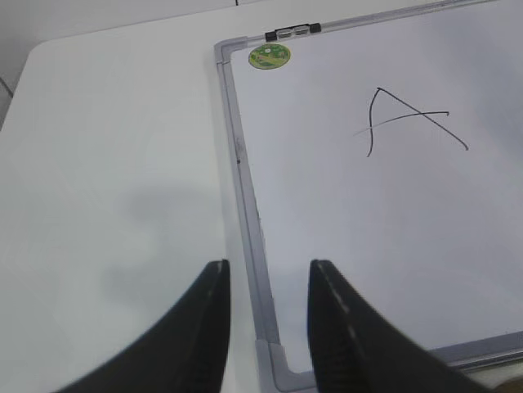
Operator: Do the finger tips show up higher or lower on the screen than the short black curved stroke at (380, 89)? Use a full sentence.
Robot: In the picture, the finger tips appear lower than the short black curved stroke at (380, 89).
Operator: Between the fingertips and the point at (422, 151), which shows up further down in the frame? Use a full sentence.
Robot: In the frame, the fingertips appear further down.
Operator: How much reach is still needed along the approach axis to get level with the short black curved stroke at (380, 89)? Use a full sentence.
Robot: For the fingertips to be even with the short black curved stroke at (380, 89), the arm must advance 418 mm.
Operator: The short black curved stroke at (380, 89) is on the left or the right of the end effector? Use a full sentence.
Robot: The short black curved stroke at (380, 89) is positioned to the gripper's right.
